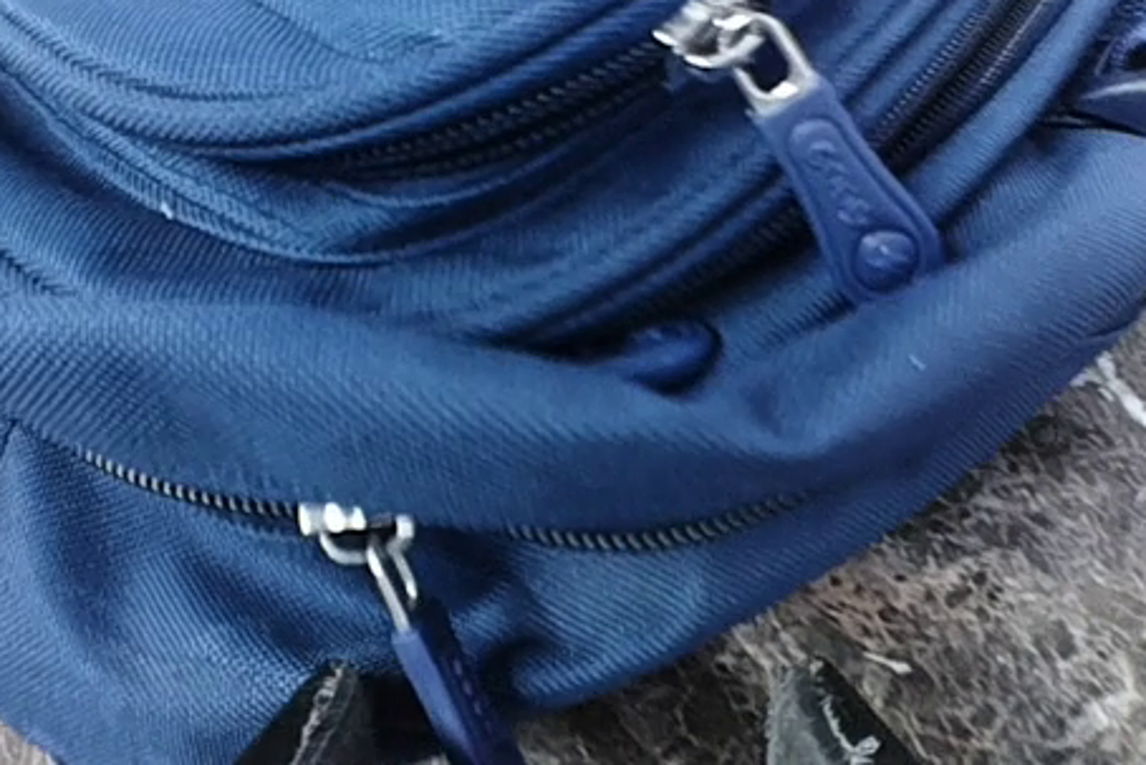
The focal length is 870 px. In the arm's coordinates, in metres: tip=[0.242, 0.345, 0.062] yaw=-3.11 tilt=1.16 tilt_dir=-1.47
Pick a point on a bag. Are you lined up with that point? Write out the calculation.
Bag: at (518, 135)
Where the gripper would land if it went straight down: (624, 761)
Gap right in the image ≈ 0.002 m
Gap up in the image ≈ 0.048 m
Image right, in the arm's axes = (cos(yaw), sin(yaw)) = (cos(-3.11), sin(-3.11)) = (-1.000, -0.032)
Image up, in the arm's axes = (-sin(yaw), cos(yaw)) = (0.032, -1.000)
Move = gap right · image right + gap up · image up = 0.002 · (-1.000, -0.032) + 0.048 · (0.032, -1.000) = (0.000, -0.048) m
Target = tip + move = (0.242, 0.345) + (0.000, -0.048) = (0.242, 0.297) m
Length of the move = √(0.000² + (-0.048)²) = 0.048 m
Lined up (within 0.02 m)? 0.048 ≥ 0.02, so no
